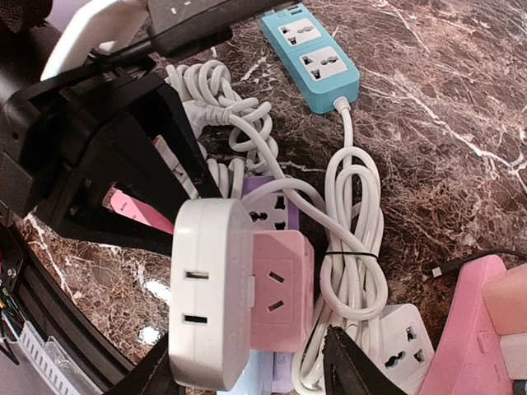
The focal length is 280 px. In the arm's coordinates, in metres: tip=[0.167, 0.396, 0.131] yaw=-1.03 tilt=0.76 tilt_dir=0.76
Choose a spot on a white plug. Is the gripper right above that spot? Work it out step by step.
White plug: at (211, 276)
Spot straight below the gripper: (256, 341)
Error right in the picture ≈ -0.007 m
Error up in the picture ≈ 0.024 m
Picture right, in the arm's axes = (cos(yaw), sin(yaw)) = (cos(-1.03), sin(-1.03)) = (0.515, -0.857)
Picture up, in the arm's axes = (-sin(yaw), cos(yaw)) = (0.857, 0.515)
Move = error right × picture right + error up × picture up = -0.007 × (0.515, -0.857) + 0.024 × (0.857, 0.515) = (0.017, 0.018) m
Goal = tip + move = (0.167, 0.396) + (0.017, 0.018) = (0.184, 0.414) m
Length of the move = √(0.017² + 0.018²) = 0.025 m
Lined up (within 0.02 m)? 0.025 ≥ 0.02, so no
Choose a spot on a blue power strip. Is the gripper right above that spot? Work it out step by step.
Blue power strip: at (326, 76)
Spot straight below the gripper: (256, 341)
Error right in the picture ≈ 0.043 m
Error up in the picture ≈ 0.186 m
Picture right, in the arm's axes = (cos(yaw), sin(yaw)) = (cos(-1.03), sin(-1.03)) = (0.515, -0.857)
Picture up, in the arm's axes = (-sin(yaw), cos(yaw)) = (0.857, 0.515)
Move = error right × picture right + error up × picture up = 0.043 × (0.515, -0.857) + 0.186 × (0.857, 0.515) = (0.182, 0.059) m
Goal = tip + move = (0.167, 0.396) + (0.182, 0.059) = (0.349, 0.455) m
Length of the move = √(0.182² + 0.059²) = 0.191 m
Lined up (within 0.02 m)? 0.191 ≥ 0.02, so no
